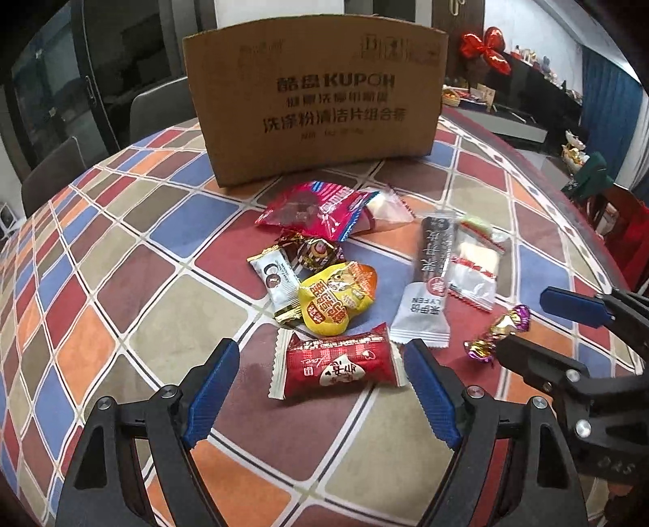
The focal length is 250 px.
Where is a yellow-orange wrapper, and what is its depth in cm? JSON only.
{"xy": [341, 291], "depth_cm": 12.9}
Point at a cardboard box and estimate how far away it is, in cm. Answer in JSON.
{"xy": [287, 94], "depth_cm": 15.6}
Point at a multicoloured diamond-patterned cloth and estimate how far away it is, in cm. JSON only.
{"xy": [127, 279], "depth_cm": 16.2}
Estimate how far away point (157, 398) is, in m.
0.064
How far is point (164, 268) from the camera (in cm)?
16.6
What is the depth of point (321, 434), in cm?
10.3
